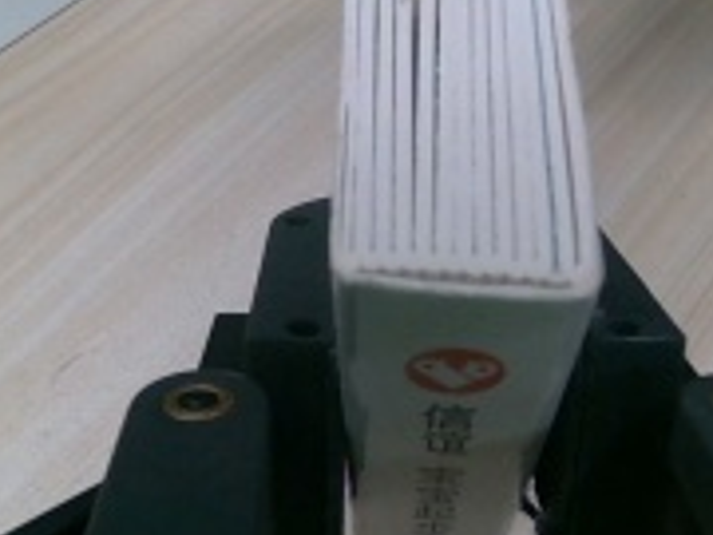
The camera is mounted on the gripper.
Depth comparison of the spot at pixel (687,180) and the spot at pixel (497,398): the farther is the spot at pixel (687,180).
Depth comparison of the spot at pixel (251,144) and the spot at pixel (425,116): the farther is the spot at pixel (251,144).
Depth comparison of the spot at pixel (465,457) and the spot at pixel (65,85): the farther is the spot at pixel (65,85).
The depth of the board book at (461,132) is 2.5 inches.
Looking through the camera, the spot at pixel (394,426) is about 2.9 inches away.
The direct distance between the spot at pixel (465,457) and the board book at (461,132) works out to 1.2 inches.
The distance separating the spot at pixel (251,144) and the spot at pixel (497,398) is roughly 6.7 inches.
